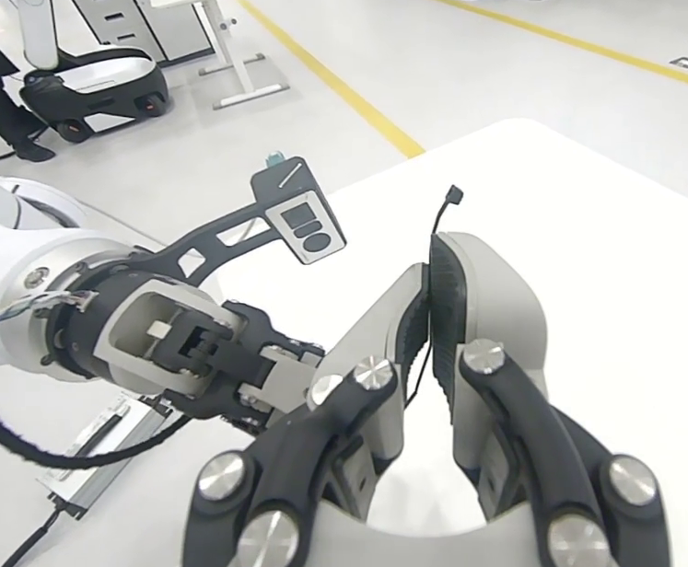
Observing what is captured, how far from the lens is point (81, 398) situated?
57.82 inches

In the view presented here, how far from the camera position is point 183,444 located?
124.8 centimetres

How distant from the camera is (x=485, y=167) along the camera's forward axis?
62.7 cm

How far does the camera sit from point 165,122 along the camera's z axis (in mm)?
2857

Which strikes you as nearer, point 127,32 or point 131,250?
point 131,250

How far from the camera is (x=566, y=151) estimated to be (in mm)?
596

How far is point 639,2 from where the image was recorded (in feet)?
8.393

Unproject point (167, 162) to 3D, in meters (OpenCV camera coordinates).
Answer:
(-0.930, -0.679, 2.469)

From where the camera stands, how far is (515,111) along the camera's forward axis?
1997 mm

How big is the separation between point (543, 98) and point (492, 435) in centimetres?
244.3

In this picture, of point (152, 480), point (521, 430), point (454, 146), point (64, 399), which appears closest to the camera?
point (521, 430)

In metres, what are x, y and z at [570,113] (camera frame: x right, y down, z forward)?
(1.171, -0.882, 1.865)

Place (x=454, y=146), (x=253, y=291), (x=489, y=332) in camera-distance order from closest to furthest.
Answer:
(x=489, y=332) < (x=253, y=291) < (x=454, y=146)

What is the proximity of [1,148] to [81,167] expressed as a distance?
0.807 m

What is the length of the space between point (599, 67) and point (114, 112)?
295.3 centimetres

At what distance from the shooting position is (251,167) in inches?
87.50

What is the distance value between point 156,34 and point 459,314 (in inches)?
162.99

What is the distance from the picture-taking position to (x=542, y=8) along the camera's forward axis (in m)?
2.872

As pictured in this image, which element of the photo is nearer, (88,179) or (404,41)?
(88,179)

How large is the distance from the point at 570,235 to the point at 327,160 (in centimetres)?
175.0

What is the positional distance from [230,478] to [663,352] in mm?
440

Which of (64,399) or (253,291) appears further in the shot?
(64,399)

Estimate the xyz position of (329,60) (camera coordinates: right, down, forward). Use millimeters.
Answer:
(-85, -1675, 3037)
